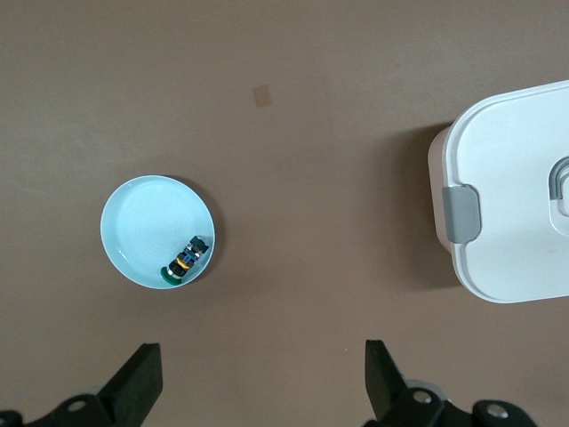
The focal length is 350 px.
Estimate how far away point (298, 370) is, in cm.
59.9
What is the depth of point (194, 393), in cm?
61.9
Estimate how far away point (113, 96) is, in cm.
53.1
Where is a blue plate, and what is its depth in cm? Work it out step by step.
Location: (153, 215)
Edges: (116, 190), (199, 273)
Span in pixels = √((199 − 116)² + (273 − 190)²) = 117 px
Real span ≈ 18.7 cm
Distance = focal length × real span ÷ span in pixels = 350 × 18.7 ÷ 117 = 55.9 cm
